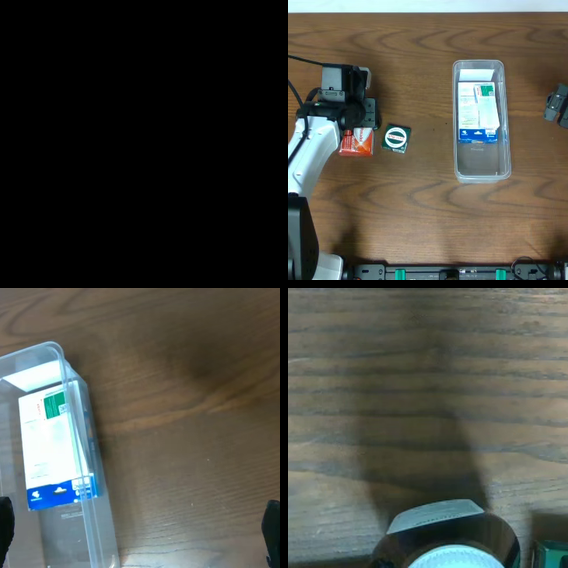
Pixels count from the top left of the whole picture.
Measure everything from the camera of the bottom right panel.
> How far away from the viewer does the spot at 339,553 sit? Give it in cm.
18.4 cm
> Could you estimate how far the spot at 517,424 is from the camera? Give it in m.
0.191 m
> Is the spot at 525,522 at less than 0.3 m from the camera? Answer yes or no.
yes
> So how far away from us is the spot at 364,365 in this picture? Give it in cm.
19.4 cm
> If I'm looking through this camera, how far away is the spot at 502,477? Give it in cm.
18.8 cm
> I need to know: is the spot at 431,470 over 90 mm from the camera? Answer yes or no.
yes
